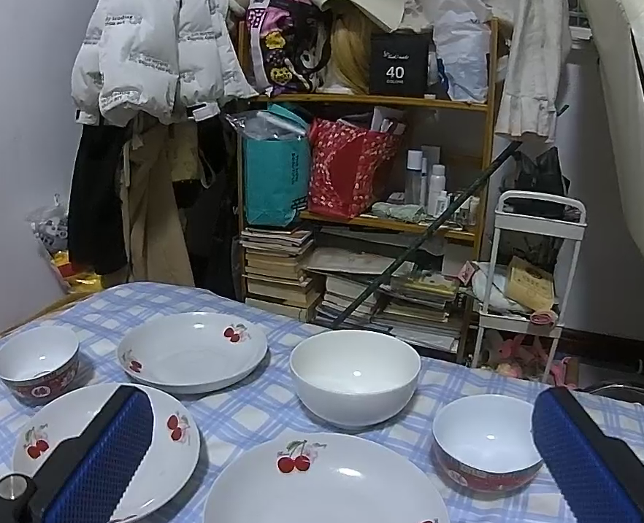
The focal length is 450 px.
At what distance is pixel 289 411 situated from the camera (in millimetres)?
463

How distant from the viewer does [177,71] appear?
3.295 feet

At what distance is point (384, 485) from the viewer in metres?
0.356

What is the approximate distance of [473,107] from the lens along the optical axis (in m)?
0.978

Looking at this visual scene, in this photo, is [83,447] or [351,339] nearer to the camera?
[83,447]

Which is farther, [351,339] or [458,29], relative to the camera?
[458,29]

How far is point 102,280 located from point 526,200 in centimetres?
118.1

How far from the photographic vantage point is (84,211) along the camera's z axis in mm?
1173

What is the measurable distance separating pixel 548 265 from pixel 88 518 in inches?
46.66

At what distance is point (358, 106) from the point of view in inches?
44.77

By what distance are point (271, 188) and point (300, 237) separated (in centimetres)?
16.0

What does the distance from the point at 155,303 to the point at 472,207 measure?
80.4 cm

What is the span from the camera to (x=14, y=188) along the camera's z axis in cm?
115.0

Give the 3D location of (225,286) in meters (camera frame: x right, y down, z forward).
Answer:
(-0.308, 0.079, 1.414)

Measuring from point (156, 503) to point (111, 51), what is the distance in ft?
3.068

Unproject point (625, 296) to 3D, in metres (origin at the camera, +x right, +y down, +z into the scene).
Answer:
(0.958, 0.113, 1.193)

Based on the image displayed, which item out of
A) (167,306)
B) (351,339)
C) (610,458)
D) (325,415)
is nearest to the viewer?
(610,458)

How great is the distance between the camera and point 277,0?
1045mm

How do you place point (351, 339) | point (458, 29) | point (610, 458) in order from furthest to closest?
point (458, 29) > point (351, 339) > point (610, 458)

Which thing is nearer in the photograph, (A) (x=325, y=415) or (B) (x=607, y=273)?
(A) (x=325, y=415)

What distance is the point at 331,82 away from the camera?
115.8cm

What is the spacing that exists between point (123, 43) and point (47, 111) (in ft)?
1.770

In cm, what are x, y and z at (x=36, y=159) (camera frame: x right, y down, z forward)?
(-90.9, -32.0, 119.5)
